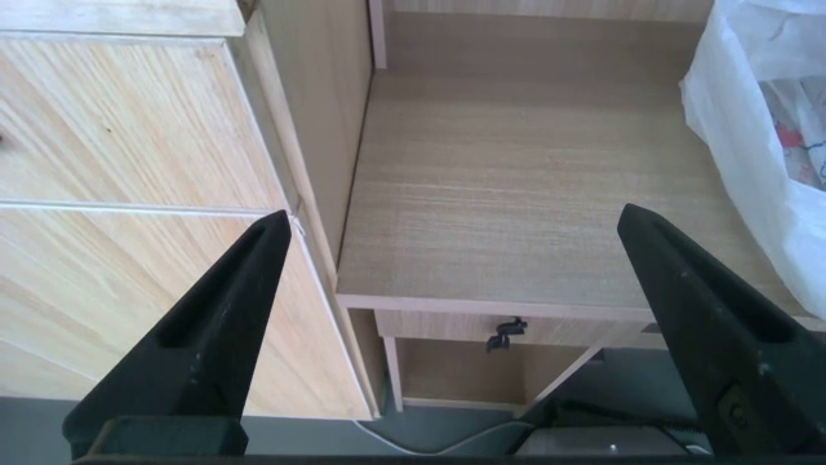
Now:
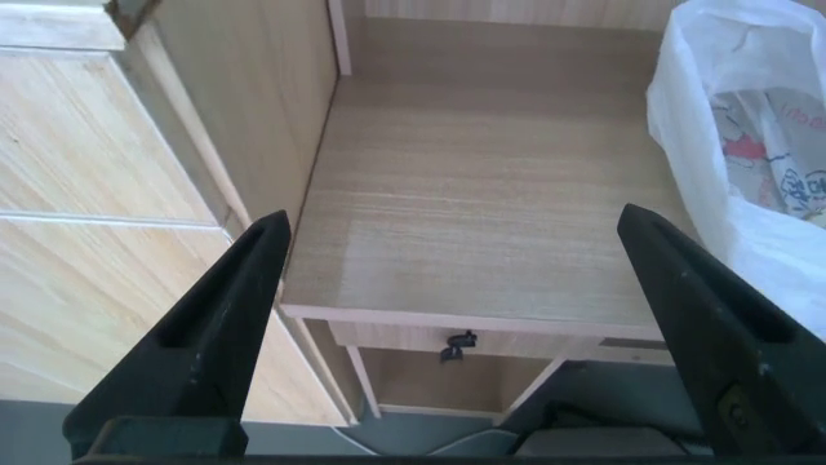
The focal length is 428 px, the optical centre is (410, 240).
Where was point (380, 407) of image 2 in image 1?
[403, 400]
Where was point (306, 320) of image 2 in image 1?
[350, 310]
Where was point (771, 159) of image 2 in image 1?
[808, 147]
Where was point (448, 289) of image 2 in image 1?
[500, 278]
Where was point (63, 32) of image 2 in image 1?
[186, 20]
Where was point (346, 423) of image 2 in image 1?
[370, 416]
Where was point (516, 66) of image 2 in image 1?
[548, 58]
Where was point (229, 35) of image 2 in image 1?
[305, 25]
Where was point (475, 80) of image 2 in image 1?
[508, 73]
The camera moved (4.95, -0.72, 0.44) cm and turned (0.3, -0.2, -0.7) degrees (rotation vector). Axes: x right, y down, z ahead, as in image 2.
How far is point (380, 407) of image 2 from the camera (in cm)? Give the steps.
In image 1: (403, 400)
Lens distortion: small
With the camera's turn undone = (403, 400) rotated by (-0.3, 0.2, 0.7) degrees = (403, 402)
Shift in x = 403 - 380 = 23 px
Pixels from centre = 403 - 410 = -7 px
Depth = (focal length · move right - pixels from centre · move ahead) / shift = (428 · 4.95 - (-7) · 0.44) / 23 = (2118.6 - (-3.08)) / 23 = 2121.68 / 23 = 92.2 cm
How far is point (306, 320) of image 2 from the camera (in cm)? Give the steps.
In image 1: (350, 310)
Lens distortion: small
With the camera's turn undone = (350, 310) rotated by (-0.3, 0.2, 0.7) degrees = (351, 312)
Shift in x = 351 - 306 = 45 px
Pixels from centre = 351 - 410 = -59 px
Depth = (focal length · move right - pixels from centre · move ahead) / shift = (428 · 4.95 - (-59) · 0.44) / 45 = (2118.6 - (-25.96)) / 45 = 2144.56 / 45 = 47.7 cm
